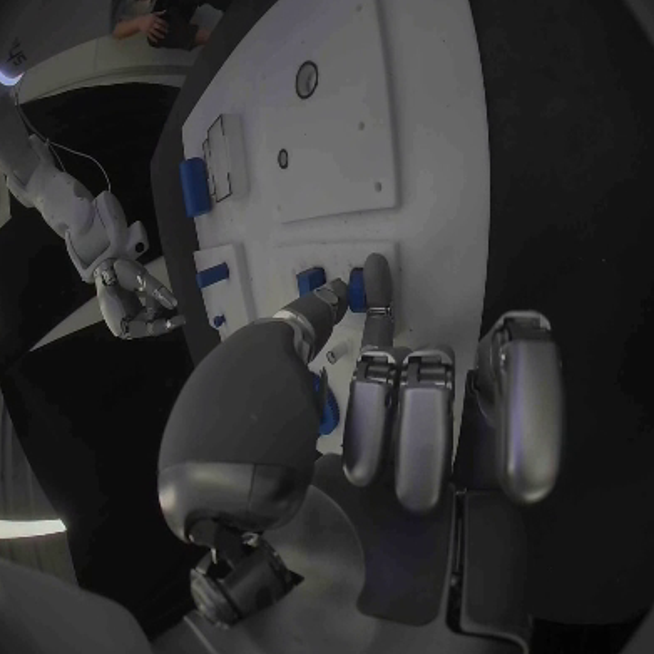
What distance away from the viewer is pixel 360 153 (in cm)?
11.5

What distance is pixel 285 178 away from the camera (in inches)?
6.20

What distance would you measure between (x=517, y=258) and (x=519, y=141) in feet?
0.16

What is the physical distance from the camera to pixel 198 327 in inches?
18.61

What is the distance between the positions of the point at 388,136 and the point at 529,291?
0.325 feet

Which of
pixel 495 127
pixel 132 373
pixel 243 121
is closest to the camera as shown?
pixel 495 127

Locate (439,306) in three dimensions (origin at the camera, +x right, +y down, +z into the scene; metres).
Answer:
(0.065, -0.009, 0.123)

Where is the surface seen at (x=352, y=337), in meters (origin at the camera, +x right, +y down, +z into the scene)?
(0.020, 0.006, 0.178)

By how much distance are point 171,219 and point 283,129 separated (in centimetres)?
41.3

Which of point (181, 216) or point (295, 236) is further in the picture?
point (181, 216)

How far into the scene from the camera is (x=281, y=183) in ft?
0.53

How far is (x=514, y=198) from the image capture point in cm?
8.1

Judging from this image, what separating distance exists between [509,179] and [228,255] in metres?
0.26

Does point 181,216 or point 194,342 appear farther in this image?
point 194,342

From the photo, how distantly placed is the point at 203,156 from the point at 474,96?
29.7 centimetres

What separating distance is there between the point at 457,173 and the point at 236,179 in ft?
0.61

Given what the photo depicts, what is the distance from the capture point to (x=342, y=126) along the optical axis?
115 mm

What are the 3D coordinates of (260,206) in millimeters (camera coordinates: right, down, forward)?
(-63, -90, 198)

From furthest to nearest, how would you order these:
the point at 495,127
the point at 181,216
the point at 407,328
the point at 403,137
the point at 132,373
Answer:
the point at 132,373
the point at 181,216
the point at 407,328
the point at 403,137
the point at 495,127

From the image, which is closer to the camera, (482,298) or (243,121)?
(482,298)

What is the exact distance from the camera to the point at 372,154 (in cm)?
11.1

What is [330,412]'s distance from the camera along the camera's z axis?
0.21 meters

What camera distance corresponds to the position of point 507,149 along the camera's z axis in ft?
0.25
